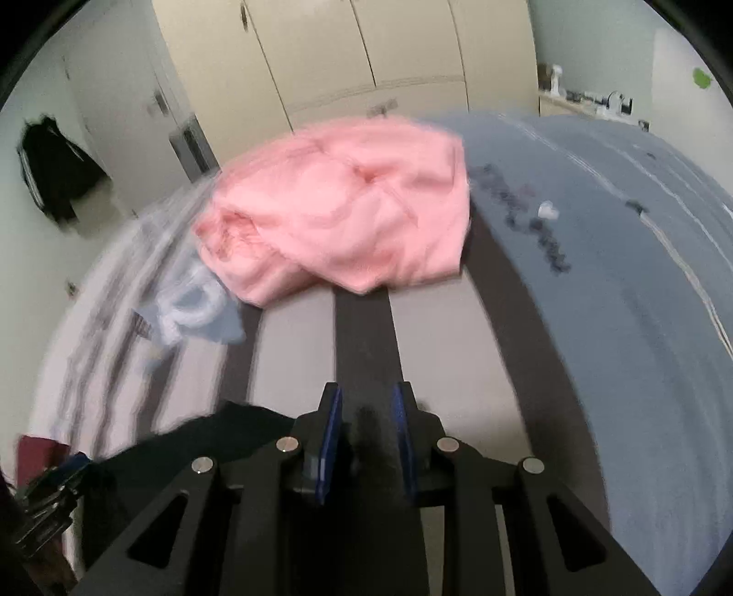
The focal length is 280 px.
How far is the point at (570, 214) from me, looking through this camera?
roughly 8.9 inches
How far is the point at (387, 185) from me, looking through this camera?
roughly 8.4 inches
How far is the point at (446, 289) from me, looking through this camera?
roughly 7.8 inches
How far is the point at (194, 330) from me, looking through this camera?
roughly 9.7 inches
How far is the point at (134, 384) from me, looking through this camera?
roughly 8.7 inches
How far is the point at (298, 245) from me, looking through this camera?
roughly 8.2 inches
